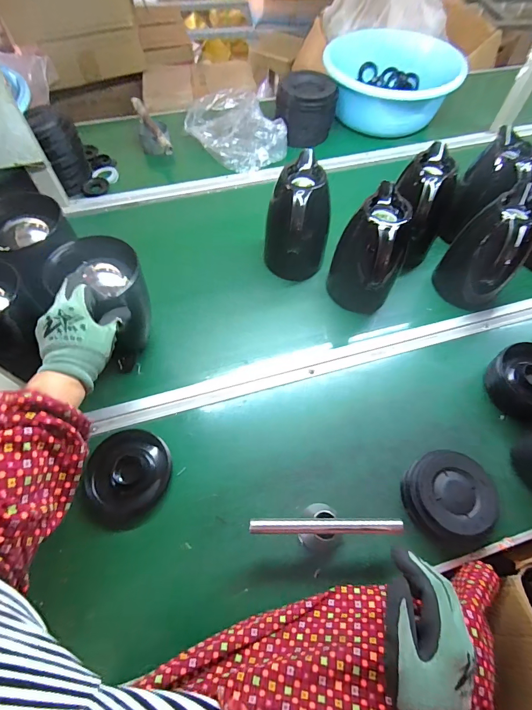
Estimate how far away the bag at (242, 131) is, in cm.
94.1
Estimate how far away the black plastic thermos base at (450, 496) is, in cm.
52.2
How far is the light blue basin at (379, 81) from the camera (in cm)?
101.2
